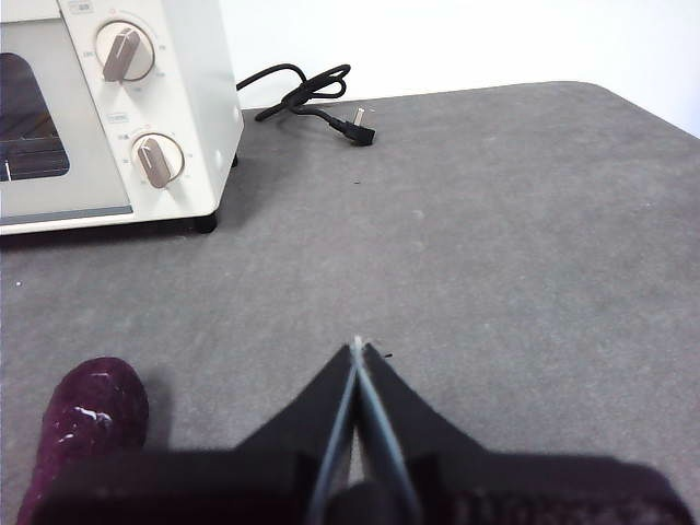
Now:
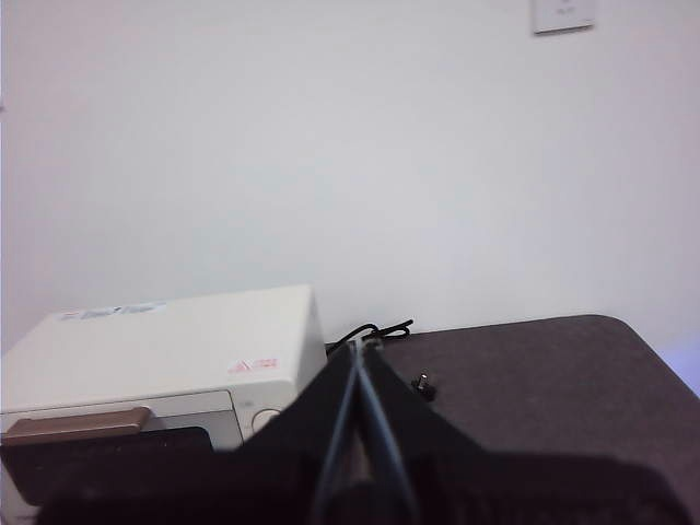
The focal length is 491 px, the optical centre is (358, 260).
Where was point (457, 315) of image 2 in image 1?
[406, 78]
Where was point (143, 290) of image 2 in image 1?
out of view
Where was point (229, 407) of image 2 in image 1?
[55, 14]
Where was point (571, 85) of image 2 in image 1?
out of view
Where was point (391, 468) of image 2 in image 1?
on the gripper
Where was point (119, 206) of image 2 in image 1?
out of view
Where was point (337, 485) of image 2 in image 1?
on the gripper
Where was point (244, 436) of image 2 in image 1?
[87, 74]
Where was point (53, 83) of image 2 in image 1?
out of view
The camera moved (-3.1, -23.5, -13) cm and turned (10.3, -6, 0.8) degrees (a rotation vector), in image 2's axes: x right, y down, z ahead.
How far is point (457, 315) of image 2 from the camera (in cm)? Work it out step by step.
Same point in image 1: (406, 78)
Lens distortion: small
Without the rotation = (406, 78) rotated by (-10.3, 6, -0.8) degrees = (453, 170)
Parallax in y = 170 - 315 = -145 px
Pixels from centre = 170 - 260 = -90 px
Depth = (focal length * move down - pixels from centre * move ahead) / parallax = (491 * (-23.5) - (-90) * (-13)) / (-145) = (-11538.5 - 1170) / (-145) = -12708.5 / (-145) = 87.6 cm
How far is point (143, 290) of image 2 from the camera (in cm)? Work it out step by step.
Same point in image 1: out of view, so can't triangulate
Depth by eye ≈ 85.1 cm
